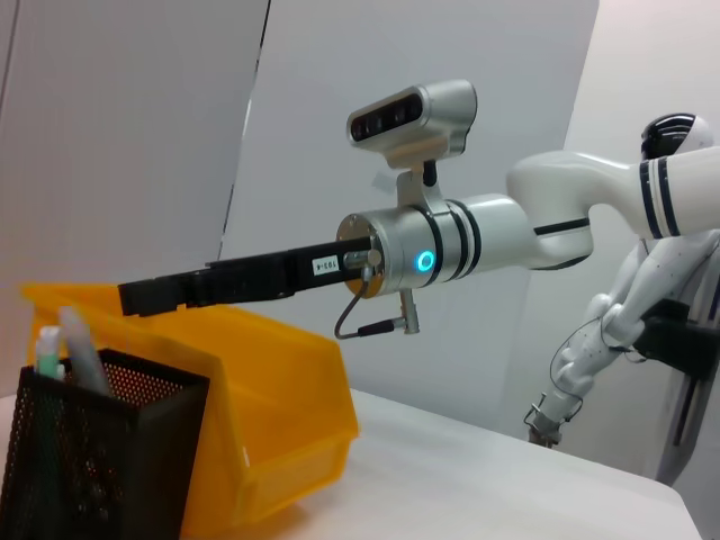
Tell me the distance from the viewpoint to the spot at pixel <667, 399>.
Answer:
around 76.6 inches
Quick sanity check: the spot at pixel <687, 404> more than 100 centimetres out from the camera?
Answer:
yes
